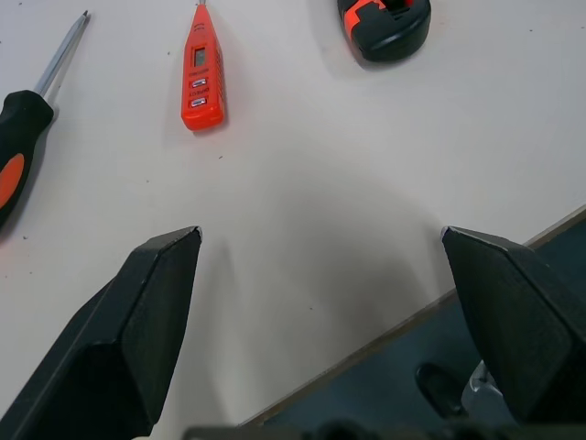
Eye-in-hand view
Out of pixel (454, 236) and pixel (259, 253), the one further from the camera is pixel (259, 253).
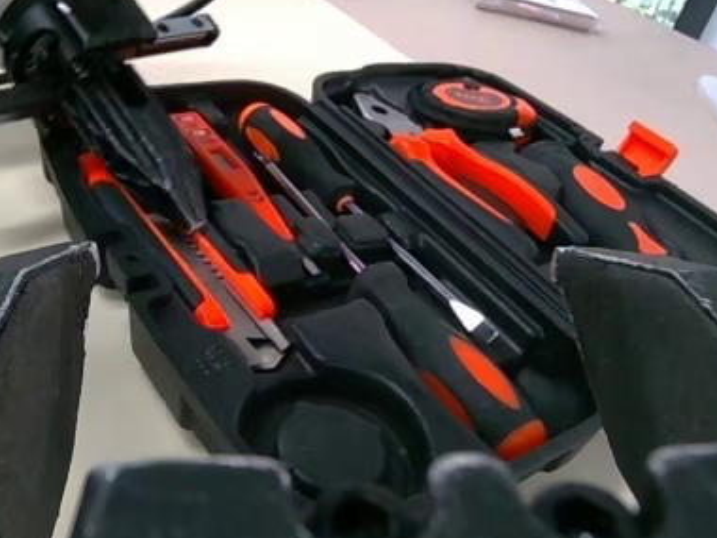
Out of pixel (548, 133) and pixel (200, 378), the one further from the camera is pixel (548, 133).
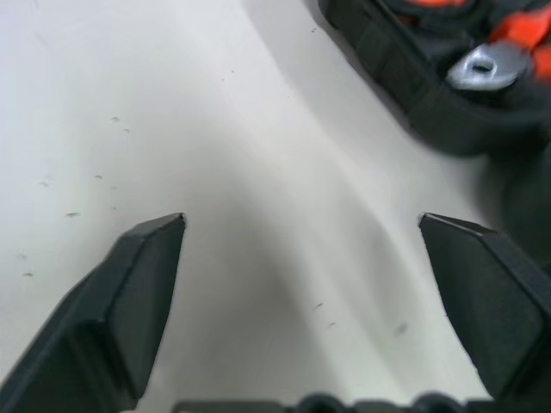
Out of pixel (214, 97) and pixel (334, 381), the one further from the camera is pixel (214, 97).
